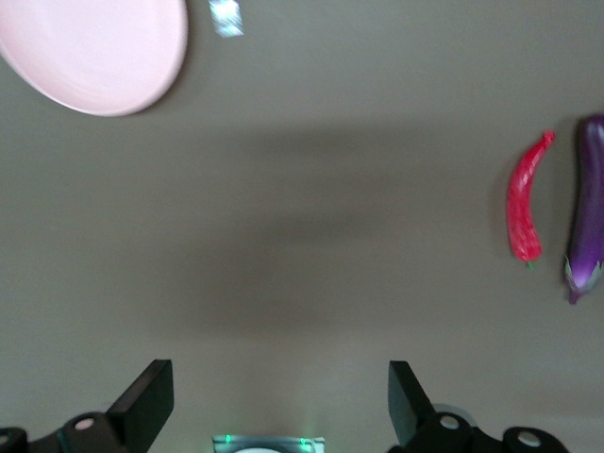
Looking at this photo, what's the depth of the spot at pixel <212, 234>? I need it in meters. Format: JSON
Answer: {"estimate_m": 0.476}
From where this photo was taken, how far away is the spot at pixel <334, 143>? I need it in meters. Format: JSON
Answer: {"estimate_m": 0.425}
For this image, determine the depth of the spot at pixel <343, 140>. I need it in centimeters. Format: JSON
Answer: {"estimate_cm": 42.3}
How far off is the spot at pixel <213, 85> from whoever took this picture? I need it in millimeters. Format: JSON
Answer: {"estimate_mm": 403}
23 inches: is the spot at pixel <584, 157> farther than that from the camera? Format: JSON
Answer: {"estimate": false}
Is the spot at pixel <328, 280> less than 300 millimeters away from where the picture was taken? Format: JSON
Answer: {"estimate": false}
